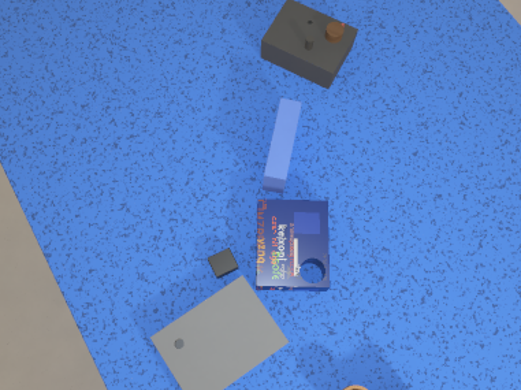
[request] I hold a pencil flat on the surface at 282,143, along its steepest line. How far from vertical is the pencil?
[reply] approximately 90°
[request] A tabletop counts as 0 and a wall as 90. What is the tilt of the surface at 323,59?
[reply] approximately 1°
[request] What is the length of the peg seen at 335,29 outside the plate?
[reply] approximately 0.017 m
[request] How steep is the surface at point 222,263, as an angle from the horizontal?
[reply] approximately 1°
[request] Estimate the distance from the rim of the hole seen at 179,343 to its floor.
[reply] approximately 0.013 m
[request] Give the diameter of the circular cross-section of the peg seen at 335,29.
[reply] approximately 0.032 m
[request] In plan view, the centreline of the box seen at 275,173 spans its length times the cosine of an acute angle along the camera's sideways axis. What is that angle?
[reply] approximately 79°
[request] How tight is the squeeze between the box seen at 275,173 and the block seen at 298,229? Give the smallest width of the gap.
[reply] approximately 0.024 m
